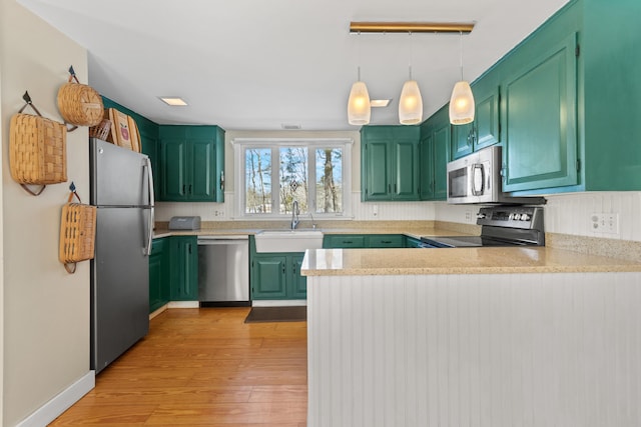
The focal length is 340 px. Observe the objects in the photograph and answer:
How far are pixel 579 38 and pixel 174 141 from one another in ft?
12.7

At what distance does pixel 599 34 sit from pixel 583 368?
4.97 feet

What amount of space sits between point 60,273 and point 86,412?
815 millimetres

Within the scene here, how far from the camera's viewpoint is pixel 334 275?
148 cm

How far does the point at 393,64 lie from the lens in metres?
2.42

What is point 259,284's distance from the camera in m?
3.92

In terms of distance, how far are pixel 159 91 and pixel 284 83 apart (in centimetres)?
111

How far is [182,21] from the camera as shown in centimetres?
187

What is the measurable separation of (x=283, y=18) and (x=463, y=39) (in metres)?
1.09

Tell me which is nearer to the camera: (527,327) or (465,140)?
(527,327)

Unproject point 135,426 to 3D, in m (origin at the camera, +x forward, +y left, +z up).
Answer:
(1.83, 0.99, -1.14)

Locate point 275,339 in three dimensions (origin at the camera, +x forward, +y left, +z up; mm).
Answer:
(2998, 391, -1108)

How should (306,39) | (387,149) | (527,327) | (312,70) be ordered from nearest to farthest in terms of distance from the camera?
1. (527,327)
2. (306,39)
3. (312,70)
4. (387,149)

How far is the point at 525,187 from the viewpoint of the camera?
2.06 meters

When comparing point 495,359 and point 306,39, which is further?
point 306,39

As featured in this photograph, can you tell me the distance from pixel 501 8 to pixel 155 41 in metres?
1.96

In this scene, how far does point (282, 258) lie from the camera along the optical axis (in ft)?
12.8

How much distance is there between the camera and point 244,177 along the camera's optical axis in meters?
4.51

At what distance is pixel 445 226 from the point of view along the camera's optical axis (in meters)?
4.08

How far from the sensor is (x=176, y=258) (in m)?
3.88

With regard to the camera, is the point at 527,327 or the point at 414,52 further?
the point at 414,52

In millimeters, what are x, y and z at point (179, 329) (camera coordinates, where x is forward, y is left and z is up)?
(3281, 1353, -1117)

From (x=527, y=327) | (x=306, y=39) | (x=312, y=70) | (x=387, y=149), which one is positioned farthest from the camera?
(x=387, y=149)
